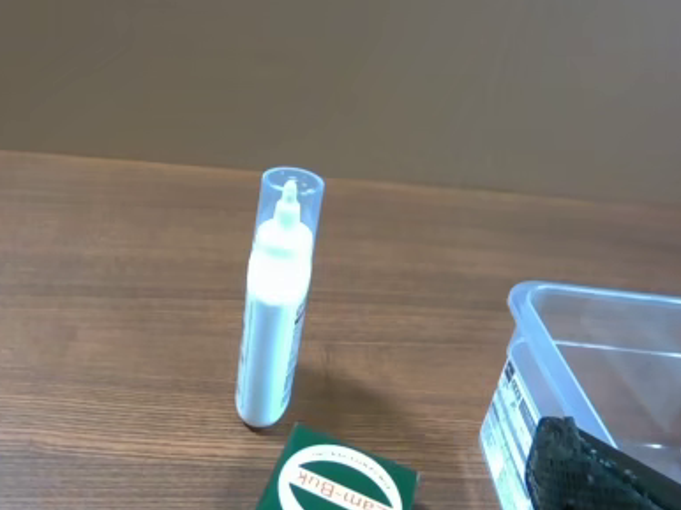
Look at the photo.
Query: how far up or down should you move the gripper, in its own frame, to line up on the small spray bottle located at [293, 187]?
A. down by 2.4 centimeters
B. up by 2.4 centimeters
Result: A.
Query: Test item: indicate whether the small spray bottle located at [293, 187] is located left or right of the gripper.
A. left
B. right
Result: B.
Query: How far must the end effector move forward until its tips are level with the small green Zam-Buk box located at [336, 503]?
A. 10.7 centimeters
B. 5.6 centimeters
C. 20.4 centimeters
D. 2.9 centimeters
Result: A.
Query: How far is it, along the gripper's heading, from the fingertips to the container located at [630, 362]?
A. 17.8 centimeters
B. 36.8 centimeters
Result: A.
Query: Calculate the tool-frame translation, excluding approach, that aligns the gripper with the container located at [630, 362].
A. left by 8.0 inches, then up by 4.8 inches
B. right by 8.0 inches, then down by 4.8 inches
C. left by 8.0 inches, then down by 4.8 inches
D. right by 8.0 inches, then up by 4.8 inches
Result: B.
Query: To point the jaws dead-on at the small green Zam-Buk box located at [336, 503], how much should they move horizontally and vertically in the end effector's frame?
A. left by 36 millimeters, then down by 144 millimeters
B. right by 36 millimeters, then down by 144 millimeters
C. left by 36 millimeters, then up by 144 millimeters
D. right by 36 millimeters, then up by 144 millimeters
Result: B.
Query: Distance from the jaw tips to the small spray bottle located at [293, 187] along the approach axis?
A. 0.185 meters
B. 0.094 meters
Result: A.
